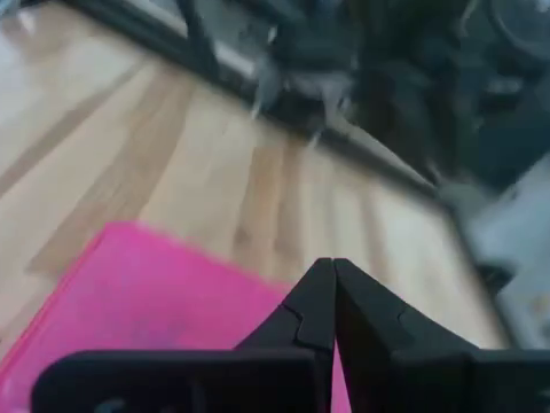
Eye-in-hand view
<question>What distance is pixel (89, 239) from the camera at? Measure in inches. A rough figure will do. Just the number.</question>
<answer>12</answer>
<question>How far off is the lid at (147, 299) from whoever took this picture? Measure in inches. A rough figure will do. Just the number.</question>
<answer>8</answer>
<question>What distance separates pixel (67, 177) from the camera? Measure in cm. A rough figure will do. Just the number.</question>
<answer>33</answer>
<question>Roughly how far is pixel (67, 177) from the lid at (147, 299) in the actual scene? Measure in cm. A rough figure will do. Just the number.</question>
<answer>17</answer>
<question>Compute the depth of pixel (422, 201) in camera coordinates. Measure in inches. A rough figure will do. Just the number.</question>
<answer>27</answer>
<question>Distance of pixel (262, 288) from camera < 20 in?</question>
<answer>Yes</answer>
